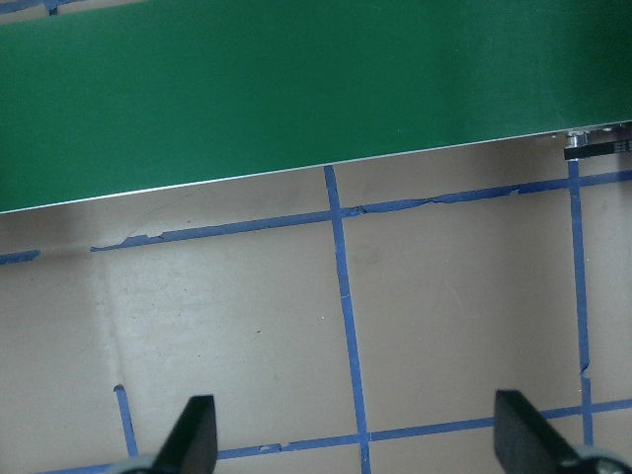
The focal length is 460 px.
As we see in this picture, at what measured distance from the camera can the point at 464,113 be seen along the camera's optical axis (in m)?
0.374

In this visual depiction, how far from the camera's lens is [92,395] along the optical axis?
484 millimetres

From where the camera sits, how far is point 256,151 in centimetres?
38.0

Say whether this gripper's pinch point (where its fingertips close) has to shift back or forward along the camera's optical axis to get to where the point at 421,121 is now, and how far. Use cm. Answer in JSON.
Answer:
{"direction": "forward", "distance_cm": 21.5}

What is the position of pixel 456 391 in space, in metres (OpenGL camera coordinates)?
(0.146, -0.163, -0.483)

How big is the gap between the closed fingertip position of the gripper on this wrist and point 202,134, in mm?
282

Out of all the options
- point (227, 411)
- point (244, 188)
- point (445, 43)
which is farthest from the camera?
point (227, 411)

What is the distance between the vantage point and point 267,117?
377 mm

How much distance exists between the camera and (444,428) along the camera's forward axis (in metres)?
0.489

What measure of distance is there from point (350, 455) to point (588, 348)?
0.901ft

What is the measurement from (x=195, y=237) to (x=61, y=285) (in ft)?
0.482

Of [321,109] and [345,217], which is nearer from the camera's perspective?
[321,109]

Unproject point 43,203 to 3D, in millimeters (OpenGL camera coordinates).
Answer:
(-230, 28, -384)

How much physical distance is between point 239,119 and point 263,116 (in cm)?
2.0

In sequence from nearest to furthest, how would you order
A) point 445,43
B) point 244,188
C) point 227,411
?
point 445,43 < point 244,188 < point 227,411

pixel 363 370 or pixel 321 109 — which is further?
pixel 363 370

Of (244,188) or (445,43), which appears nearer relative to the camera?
(445,43)

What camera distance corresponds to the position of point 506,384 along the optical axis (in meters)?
0.482

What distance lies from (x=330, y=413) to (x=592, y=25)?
431mm

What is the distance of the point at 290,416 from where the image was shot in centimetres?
48.7

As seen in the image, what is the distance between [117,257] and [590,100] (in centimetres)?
45.5

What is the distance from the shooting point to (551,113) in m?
0.374

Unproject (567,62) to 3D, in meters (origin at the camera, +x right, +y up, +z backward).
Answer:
(0.202, 0.141, -0.371)

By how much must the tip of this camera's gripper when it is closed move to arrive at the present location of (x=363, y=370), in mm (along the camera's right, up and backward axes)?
(36, -82, -321)

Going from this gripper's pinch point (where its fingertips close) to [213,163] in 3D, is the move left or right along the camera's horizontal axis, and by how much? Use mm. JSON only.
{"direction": "left", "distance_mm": 98}

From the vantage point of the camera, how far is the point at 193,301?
47.1 cm

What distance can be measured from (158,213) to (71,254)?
99 millimetres
